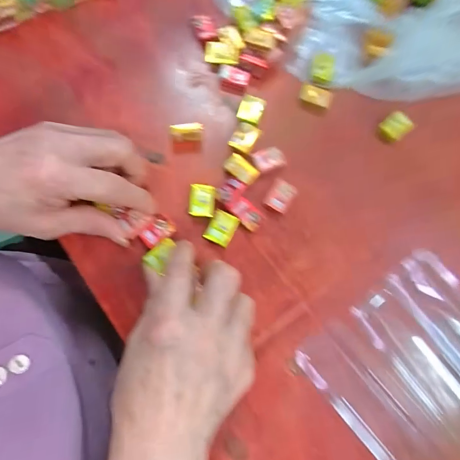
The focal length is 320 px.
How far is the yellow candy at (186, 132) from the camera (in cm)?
26.9
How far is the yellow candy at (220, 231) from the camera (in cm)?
25.2
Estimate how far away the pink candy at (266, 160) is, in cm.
26.4
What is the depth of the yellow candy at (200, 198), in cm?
25.7
